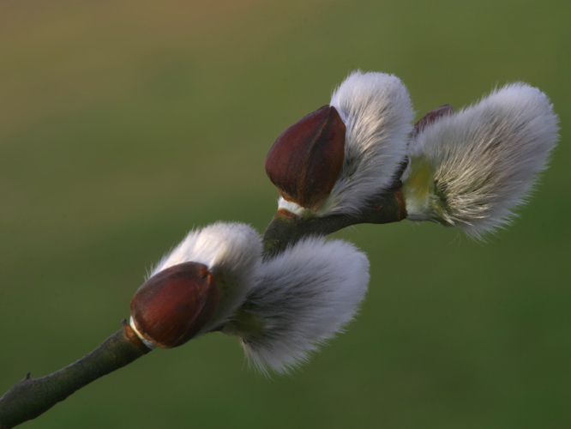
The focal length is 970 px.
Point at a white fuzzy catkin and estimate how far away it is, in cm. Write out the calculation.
Pixel: (481, 160)
Opposite edges: (412, 220), (548, 101)
Apparent span = √((548 − 412)² + (220 − 101)²) = 181 px
Actual span ≈ 1.7 cm
Distance = focal length × actual span ÷ apparent span = 970 × 1.7 ÷ 181 = 9.1 cm
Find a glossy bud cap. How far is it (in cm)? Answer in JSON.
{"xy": [308, 158], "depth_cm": 8.7}
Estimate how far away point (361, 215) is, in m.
0.094
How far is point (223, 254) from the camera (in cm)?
7.6
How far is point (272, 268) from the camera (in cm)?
8.2
